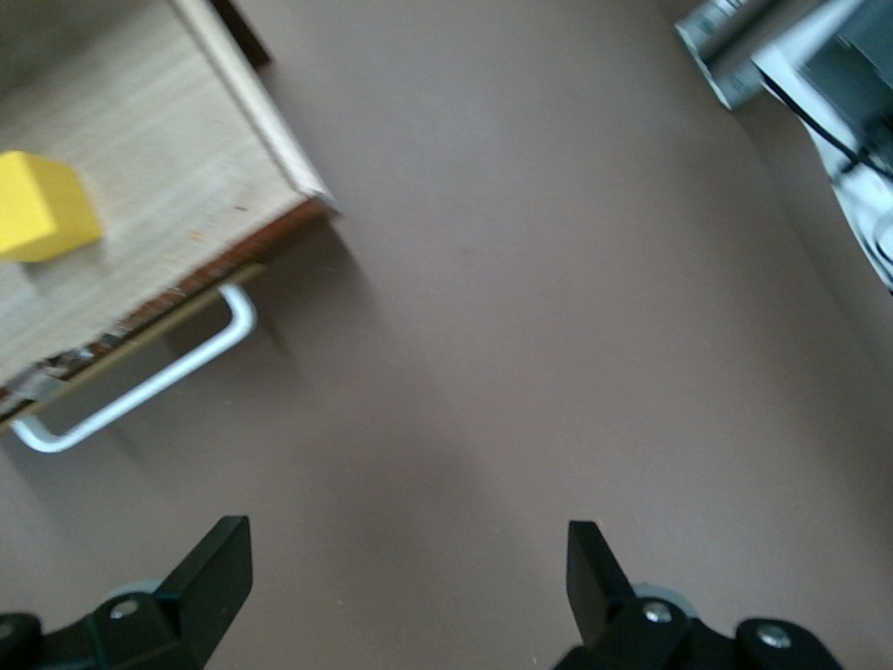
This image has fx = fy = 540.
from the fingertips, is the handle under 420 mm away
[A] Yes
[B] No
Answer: [A] Yes
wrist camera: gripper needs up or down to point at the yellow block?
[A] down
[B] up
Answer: [B] up
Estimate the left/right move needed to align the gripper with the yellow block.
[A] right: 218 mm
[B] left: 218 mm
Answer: [B] left: 218 mm
